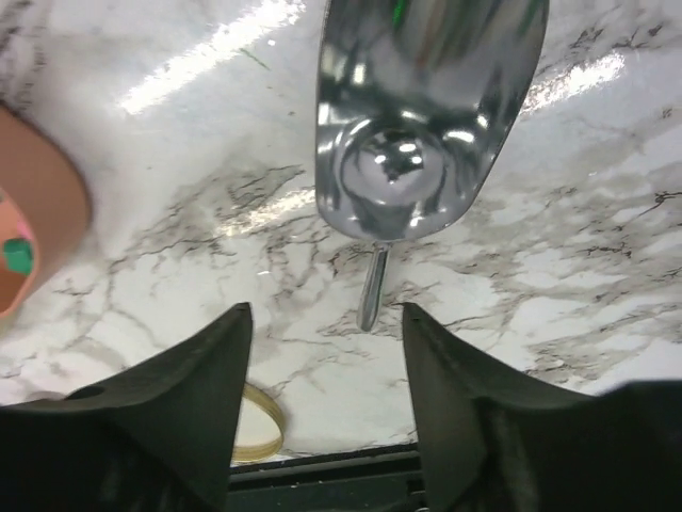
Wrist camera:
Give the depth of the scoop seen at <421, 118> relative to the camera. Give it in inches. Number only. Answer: 4.8
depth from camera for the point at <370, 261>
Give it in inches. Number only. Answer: 8.3
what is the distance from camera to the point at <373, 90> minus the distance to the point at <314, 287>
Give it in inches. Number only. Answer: -4.2
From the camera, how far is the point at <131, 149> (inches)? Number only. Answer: 7.7
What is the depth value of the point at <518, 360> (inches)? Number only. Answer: 9.2
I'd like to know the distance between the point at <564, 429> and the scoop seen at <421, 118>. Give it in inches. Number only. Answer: 3.8
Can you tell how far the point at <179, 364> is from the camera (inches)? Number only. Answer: 3.6
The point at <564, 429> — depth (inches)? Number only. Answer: 1.8
